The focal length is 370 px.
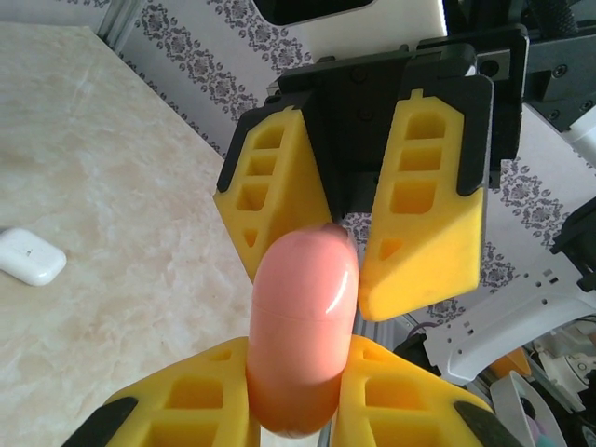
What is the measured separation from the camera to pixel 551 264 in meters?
0.371

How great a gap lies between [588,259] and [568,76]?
24.9cm

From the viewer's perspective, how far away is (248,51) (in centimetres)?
68.4

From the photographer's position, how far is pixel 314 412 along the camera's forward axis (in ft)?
0.233

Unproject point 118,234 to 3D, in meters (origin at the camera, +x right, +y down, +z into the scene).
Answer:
(-0.207, 0.009, 0.435)

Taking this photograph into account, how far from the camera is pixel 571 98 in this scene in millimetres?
191

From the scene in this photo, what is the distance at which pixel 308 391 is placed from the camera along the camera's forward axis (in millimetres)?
69

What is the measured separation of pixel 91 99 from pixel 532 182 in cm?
75.1

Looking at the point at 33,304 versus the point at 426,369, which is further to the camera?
the point at 426,369

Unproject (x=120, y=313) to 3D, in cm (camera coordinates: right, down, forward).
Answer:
(-17.7, 9.0, 37.7)

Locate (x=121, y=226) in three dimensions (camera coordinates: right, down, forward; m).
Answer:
(-0.208, 0.000, 0.446)

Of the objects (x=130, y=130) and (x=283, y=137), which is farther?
(x=130, y=130)

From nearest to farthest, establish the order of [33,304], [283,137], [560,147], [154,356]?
[283,137] < [33,304] < [154,356] < [560,147]

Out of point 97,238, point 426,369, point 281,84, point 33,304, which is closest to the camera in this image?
point 281,84

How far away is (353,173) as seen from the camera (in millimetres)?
161

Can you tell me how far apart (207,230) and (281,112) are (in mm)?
438

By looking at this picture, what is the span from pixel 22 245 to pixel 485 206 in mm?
380

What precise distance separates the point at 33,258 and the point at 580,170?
0.798 meters

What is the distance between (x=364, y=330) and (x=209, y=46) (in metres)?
0.611

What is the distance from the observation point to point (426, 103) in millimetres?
106

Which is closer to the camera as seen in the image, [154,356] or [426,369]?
[154,356]

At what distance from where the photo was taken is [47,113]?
18.80 inches

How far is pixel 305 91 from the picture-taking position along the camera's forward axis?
0.460 ft
